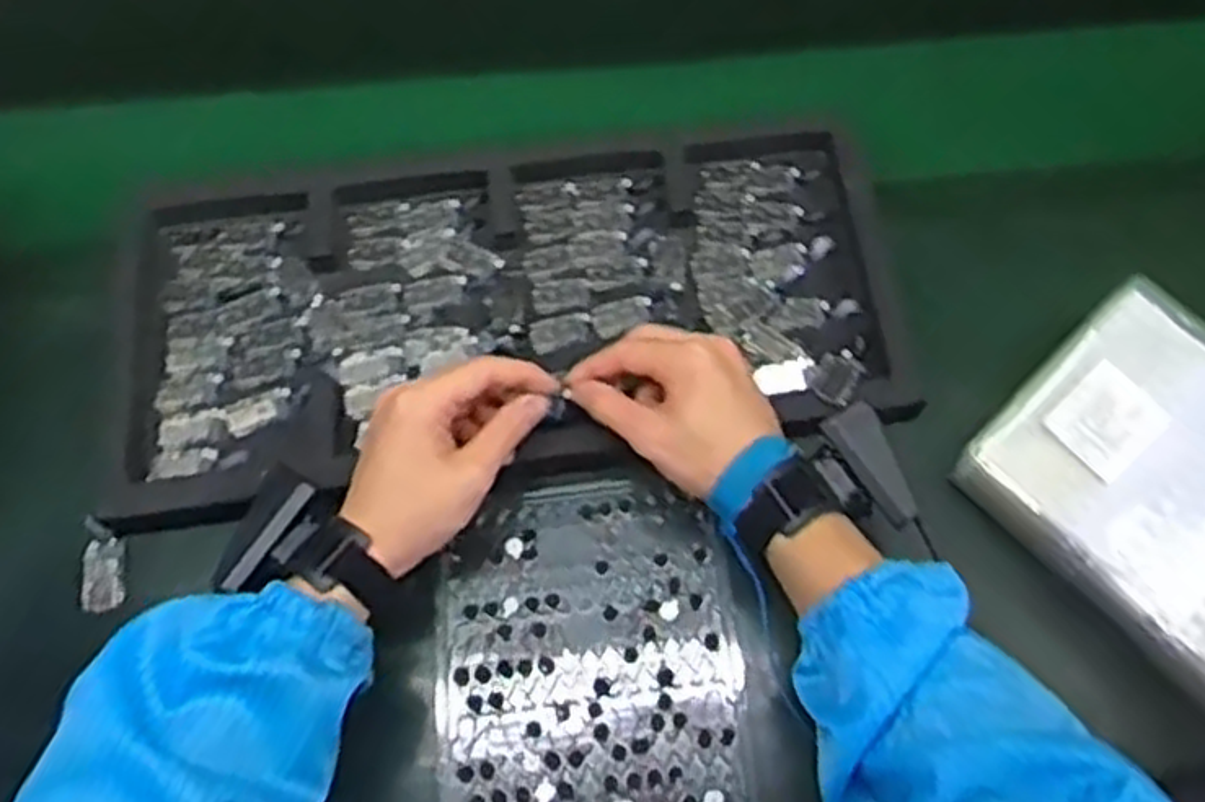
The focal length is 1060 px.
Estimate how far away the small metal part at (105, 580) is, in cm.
61.1
